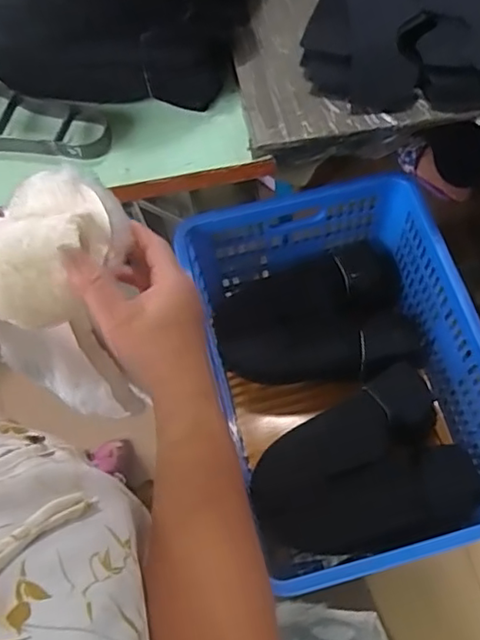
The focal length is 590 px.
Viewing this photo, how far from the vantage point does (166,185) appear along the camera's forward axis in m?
0.852

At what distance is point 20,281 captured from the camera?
40.8 cm

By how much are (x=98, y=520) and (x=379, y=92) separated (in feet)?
2.208

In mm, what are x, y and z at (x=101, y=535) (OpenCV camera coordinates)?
(-72, 116, 319)

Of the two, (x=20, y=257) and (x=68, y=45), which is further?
(x=68, y=45)

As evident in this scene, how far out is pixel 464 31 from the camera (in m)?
0.780

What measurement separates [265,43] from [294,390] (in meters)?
0.577

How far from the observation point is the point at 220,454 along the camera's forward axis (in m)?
0.375

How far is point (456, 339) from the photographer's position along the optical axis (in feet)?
3.020

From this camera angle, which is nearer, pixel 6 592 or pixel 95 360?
pixel 6 592

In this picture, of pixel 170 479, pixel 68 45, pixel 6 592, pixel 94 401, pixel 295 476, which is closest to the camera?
pixel 6 592

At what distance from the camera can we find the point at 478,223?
1.358m

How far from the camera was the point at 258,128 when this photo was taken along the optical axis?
801 millimetres

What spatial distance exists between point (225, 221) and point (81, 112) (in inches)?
10.42

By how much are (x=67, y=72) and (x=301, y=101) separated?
0.323 metres

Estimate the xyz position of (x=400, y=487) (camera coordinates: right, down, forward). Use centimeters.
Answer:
(24.8, 25.7, 87.5)

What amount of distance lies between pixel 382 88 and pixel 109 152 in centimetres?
38.5

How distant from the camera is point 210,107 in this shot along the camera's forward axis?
0.886 meters

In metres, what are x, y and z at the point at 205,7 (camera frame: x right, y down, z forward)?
(-0.040, -0.407, 0.800)

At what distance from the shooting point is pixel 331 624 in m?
1.080

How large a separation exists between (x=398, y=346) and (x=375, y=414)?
136 millimetres

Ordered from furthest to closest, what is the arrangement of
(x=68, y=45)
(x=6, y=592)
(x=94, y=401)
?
(x=68, y=45)
(x=94, y=401)
(x=6, y=592)

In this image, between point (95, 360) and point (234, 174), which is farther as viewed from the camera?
point (234, 174)
